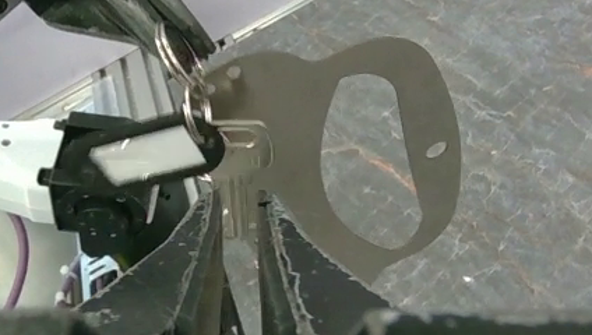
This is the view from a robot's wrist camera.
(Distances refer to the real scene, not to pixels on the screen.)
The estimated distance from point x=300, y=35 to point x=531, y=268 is 33.9 cm.
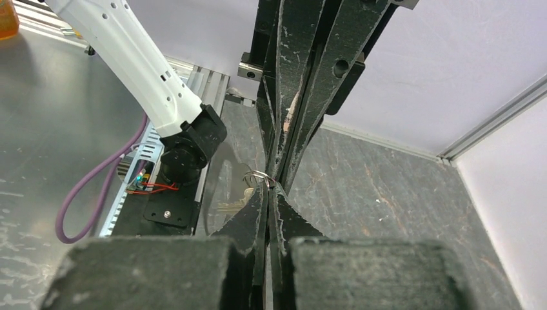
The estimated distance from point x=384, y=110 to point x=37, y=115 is 76.6 cm.
